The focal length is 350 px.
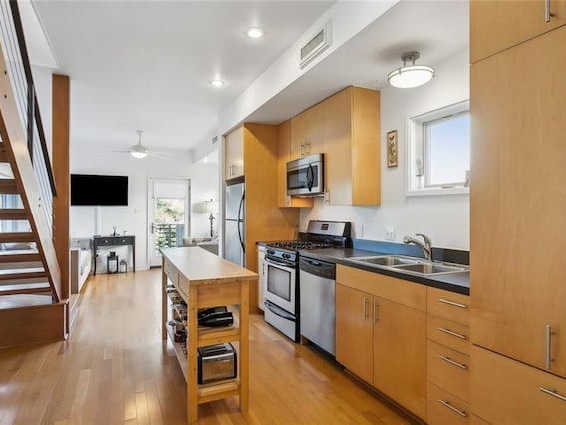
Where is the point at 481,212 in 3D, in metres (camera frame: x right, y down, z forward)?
(0.86, 0.00, 1.52)

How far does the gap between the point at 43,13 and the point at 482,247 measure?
10.7ft

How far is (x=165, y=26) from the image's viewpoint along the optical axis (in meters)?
2.74

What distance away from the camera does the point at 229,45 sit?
9.97ft

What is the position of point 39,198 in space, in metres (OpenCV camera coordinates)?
(-1.99, -0.12, 2.91)

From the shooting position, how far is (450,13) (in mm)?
1995

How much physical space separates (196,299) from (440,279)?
1.39 metres

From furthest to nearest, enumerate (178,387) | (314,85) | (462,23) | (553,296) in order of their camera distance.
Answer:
(314,85) → (178,387) → (462,23) → (553,296)

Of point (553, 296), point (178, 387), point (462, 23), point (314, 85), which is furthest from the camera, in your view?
point (314, 85)

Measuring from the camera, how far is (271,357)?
308cm

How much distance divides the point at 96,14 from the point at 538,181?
2967 mm

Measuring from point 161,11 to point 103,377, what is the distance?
2752 mm

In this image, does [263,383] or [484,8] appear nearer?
[484,8]

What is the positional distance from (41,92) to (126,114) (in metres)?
1.20

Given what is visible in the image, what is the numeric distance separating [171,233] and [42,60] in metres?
5.16

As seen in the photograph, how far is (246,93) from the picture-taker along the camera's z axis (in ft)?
13.5

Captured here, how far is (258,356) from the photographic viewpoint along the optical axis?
3106mm

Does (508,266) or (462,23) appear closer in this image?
(508,266)

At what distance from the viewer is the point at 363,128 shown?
3.13 meters

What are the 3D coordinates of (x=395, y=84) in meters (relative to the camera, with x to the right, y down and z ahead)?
(0.77, -0.88, 2.41)

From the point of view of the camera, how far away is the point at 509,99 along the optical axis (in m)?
1.40

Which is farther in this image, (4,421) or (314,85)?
(314,85)

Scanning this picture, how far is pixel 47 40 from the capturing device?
3007 millimetres
